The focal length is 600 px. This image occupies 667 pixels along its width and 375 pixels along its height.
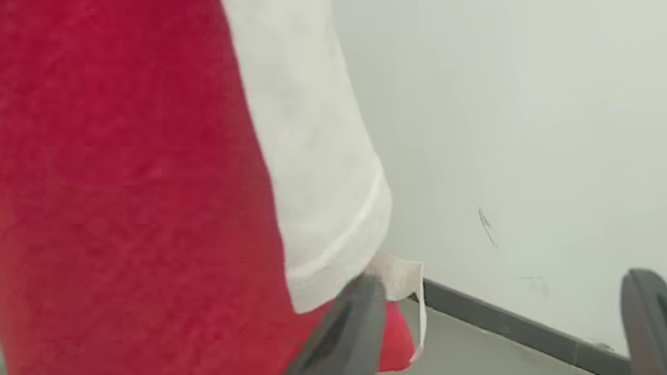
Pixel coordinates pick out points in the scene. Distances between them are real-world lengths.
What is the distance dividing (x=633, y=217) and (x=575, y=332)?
0.627ft

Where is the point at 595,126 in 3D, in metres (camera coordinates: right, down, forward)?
(0.288, -0.074, 0.649)

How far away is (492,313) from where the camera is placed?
2.726ft

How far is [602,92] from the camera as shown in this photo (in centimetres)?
63.3

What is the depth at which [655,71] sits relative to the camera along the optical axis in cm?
59.0

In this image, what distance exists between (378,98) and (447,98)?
0.103 meters

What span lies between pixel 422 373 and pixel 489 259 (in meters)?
0.191

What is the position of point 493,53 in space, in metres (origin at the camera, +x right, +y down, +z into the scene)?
(0.184, -0.154, 0.704)

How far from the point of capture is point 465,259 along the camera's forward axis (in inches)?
32.59

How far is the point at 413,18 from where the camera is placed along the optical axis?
2.485 feet

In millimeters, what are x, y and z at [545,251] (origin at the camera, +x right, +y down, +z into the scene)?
(271, 73, 741)

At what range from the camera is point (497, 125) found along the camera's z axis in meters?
0.729

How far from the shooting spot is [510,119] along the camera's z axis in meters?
0.714

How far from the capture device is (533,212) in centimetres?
73.3

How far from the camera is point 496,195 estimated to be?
2.501 feet
